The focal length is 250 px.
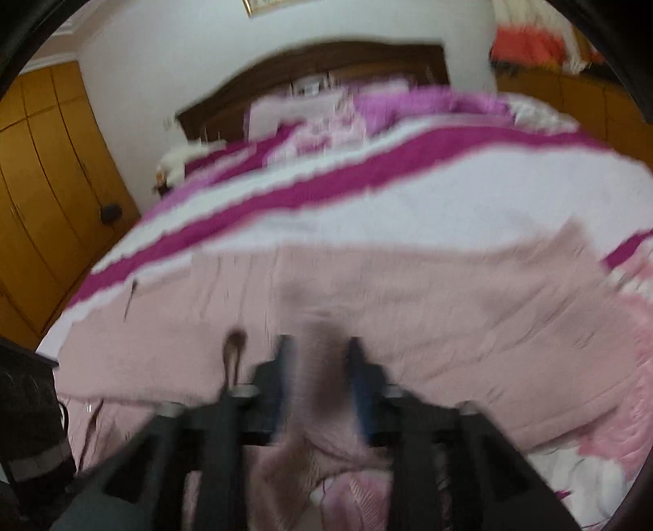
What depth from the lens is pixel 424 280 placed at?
16.1 centimetres

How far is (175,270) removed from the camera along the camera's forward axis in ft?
1.001

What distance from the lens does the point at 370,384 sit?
0.082 metres

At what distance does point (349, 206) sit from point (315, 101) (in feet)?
4.591

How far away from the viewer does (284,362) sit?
3.91 inches

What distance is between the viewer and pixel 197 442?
61mm

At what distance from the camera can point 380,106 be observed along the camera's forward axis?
47.0 cm

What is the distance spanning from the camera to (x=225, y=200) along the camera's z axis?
1.626 feet

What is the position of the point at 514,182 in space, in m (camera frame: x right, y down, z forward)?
(0.192, -0.092, 0.172)

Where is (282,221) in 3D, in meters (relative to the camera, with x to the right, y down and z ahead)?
(-0.039, -0.067, 0.286)

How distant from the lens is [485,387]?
96mm

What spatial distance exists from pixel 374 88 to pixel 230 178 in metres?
1.212

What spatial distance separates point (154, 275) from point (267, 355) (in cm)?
27.7

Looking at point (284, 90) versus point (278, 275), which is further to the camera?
point (284, 90)

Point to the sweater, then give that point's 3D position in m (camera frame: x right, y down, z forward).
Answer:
(408,302), at (0.060, 0.016, 0.154)

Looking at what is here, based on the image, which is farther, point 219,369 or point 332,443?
point 219,369

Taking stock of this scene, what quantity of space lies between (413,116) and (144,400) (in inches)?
25.45

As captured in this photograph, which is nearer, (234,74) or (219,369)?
(219,369)
